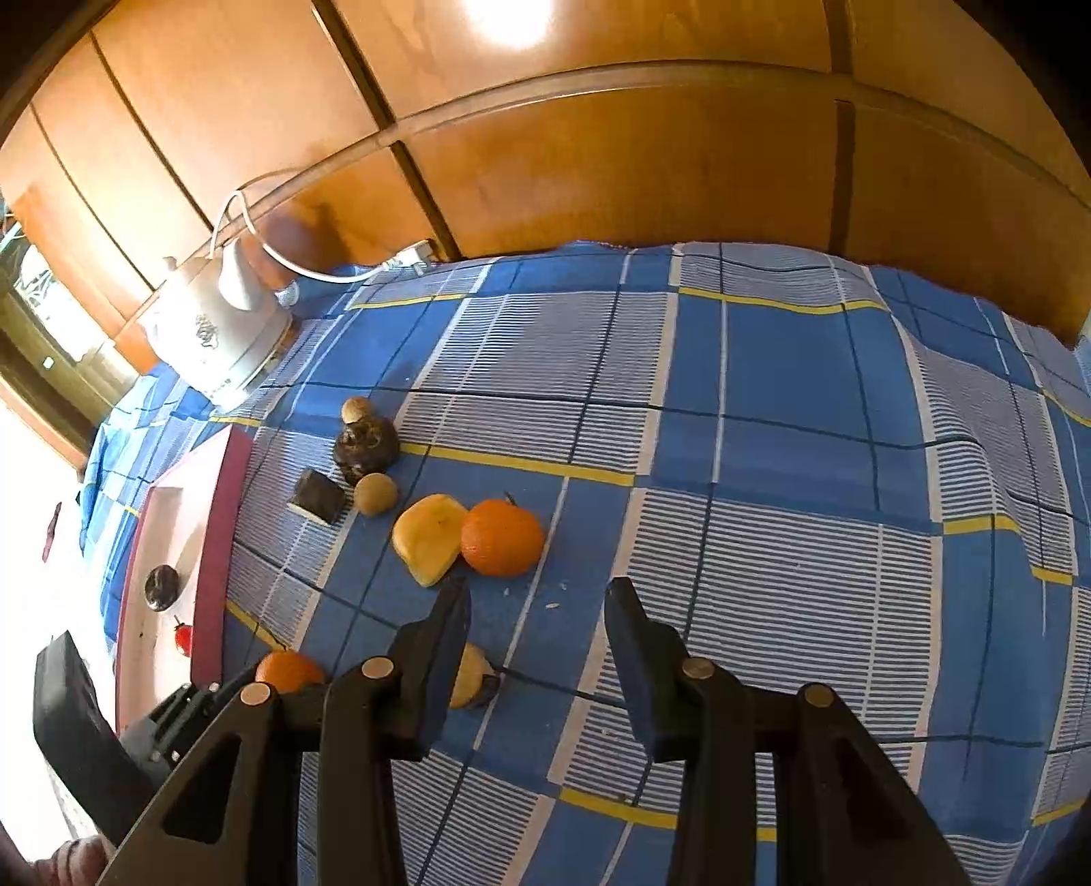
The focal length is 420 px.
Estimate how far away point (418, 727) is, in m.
0.062
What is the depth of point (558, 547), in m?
0.206
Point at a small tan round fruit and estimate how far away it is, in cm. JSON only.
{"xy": [376, 493], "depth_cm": 23.5}
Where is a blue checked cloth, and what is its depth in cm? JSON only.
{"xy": [831, 465], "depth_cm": 17.9}
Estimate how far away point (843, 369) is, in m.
0.202
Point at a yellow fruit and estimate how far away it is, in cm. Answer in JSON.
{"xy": [426, 533], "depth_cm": 20.2}
